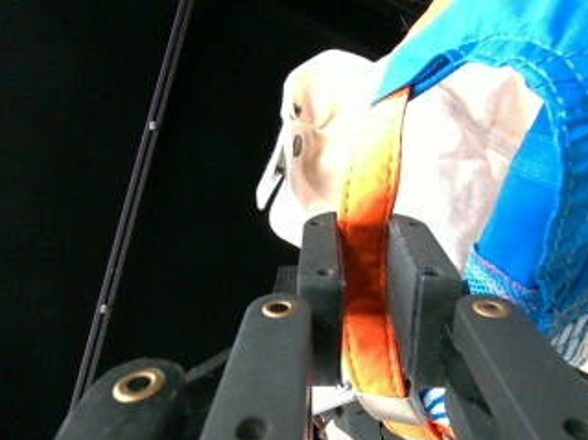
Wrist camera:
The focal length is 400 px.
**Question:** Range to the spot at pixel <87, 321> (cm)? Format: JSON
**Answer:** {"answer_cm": 115.3}

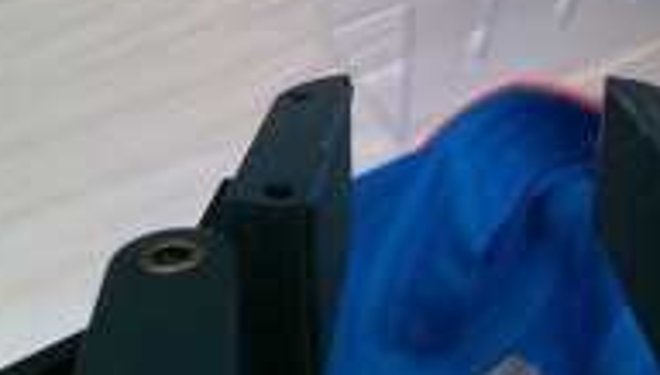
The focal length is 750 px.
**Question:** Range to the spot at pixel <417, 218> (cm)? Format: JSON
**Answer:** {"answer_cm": 21.2}

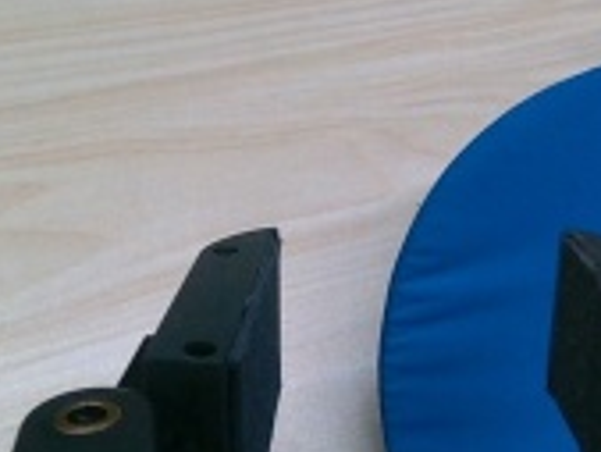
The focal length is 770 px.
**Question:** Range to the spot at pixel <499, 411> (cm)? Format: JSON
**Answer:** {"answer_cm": 15.2}

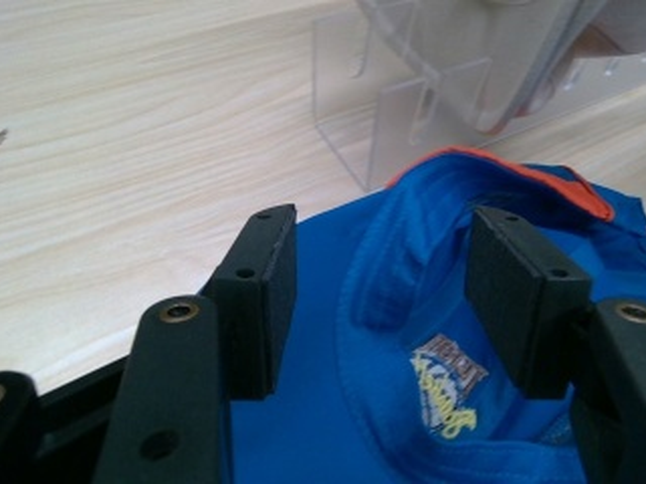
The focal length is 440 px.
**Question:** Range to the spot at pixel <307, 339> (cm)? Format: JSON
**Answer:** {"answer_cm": 17.4}

